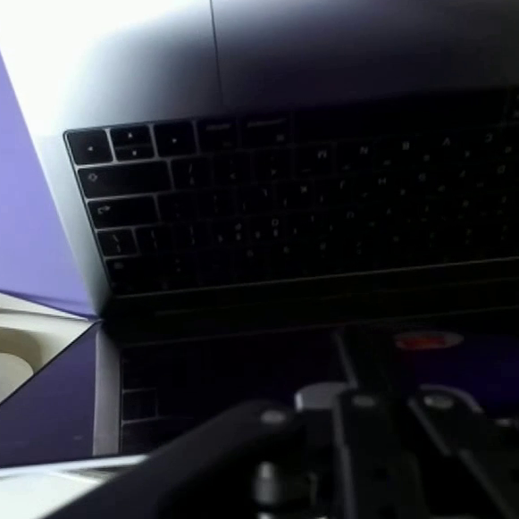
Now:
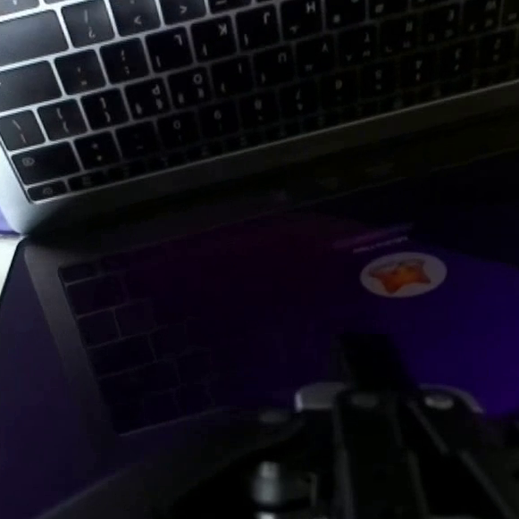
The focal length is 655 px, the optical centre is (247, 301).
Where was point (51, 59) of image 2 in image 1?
[155, 195]
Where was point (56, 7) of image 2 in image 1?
[167, 159]
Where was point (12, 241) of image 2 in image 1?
[90, 323]
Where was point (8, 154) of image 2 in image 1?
[103, 258]
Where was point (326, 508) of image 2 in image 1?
on the gripper
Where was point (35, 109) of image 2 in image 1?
[133, 229]
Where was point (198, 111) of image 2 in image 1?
[270, 245]
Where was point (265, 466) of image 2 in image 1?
on the gripper
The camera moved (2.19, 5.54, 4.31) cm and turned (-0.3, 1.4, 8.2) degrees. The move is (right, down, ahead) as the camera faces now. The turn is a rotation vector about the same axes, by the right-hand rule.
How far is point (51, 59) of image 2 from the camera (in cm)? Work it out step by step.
Match in image 1: (155, 195)
Lens distortion: small
Corrected for the turn = (155, 195) rotated by (0.3, -1.4, -8.2) degrees = (124, 206)
Parallax in y = 206 - 59 = 147 px
Pixels from centre = 206 - 301 = -95 px
Depth = (focal length × move down - pixels from centre × move ahead) / parallax = (655 × 5.54 - (-95) × 4.31) / 147 = (3628.7 - (-409.45)) / 147 = 4038.15 / 147 = 27.5 cm
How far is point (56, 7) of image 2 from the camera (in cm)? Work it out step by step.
Match in image 1: (167, 159)
Lens distortion: small
Corrected for the turn = (167, 159) rotated by (0.3, -1.4, -8.2) degrees = (131, 169)
Parallax in y = 169 - 7 = 162 px
Pixels from centre = 169 - 301 = -132 px
Depth = (focal length × move down - pixels from centre × move ahead) / parallax = (655 × 5.54 - (-132) × 4.31) / 162 = (3628.7 - (-568.92)) / 162 = 4197.62 / 162 = 25.9 cm
